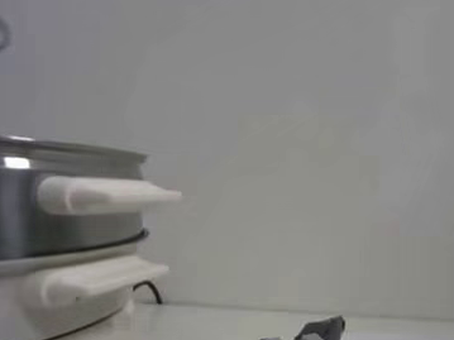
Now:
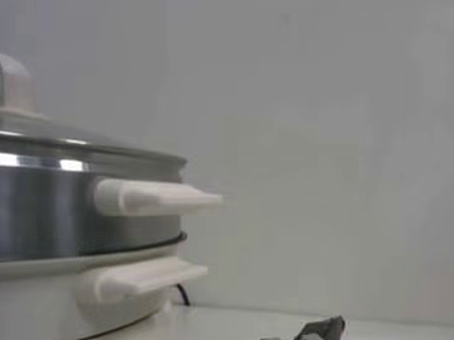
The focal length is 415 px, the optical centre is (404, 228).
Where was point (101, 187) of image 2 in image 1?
[45, 185]
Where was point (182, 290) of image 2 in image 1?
[153, 287]
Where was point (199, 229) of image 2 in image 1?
[164, 226]
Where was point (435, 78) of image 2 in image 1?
[409, 71]
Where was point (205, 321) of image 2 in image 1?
[177, 320]
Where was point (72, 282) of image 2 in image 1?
[17, 285]
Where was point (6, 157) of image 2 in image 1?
out of view
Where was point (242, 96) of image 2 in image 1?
[211, 90]
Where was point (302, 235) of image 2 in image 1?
[277, 231]
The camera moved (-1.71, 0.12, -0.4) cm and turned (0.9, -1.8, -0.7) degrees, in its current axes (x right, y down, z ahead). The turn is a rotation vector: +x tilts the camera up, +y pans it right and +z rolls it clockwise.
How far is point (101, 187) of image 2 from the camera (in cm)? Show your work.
In image 1: (45, 185)
Lens distortion: too large to triangulate
Depth by eye ≈ 26.7 cm
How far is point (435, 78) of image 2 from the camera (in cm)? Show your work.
In image 1: (409, 71)
Lens distortion: small
With the camera's turn undone = (409, 71) rotated by (-0.9, 1.8, 0.7) degrees = (424, 78)
Shift in x = 424 − 435 = -11 px
Pixels from centre = 424 − 404 = 20 px
Depth = (focal length × move right − pixels from centre × move ahead) ÷ shift = (415 × (-1.71) − 20 × (-0.4)) ÷ (-11) = (-709.65 − (-8)) ÷ (-11) = -701.65 ÷ (-11) = 63.8 cm
